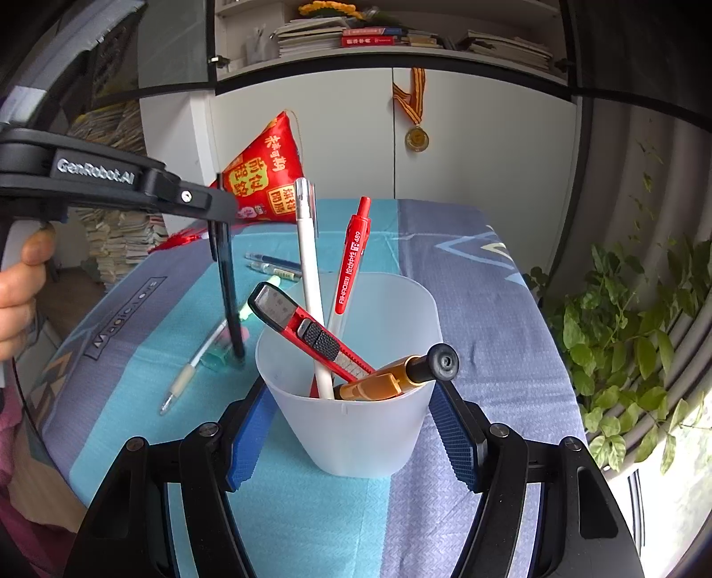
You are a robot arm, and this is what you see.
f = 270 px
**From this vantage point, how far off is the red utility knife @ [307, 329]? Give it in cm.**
About 10.7 cm.

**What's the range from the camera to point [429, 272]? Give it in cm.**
Its depth is about 29.9 cm.

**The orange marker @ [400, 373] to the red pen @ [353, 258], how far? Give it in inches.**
Best guess: 2.2 in.

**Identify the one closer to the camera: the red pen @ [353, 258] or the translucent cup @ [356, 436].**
The nearer one is the translucent cup.

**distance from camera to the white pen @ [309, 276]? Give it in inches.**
It's 4.6 in away.

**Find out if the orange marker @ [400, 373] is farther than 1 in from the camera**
yes

